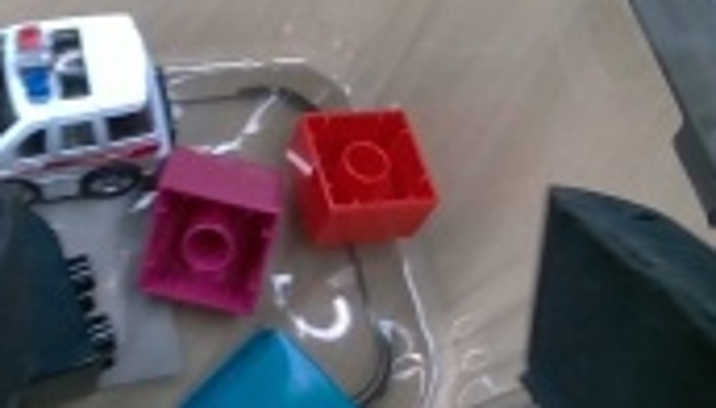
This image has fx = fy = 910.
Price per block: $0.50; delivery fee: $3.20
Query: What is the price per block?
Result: $0.50
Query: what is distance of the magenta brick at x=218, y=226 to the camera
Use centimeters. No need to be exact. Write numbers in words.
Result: twenty-three centimetres
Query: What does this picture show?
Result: A red block and a magenta block lie near a white toy vehicle and a blue object on a brownish surface with clear plastic, with dark gripper parts at the edges.
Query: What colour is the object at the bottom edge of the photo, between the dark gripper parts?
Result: Blue
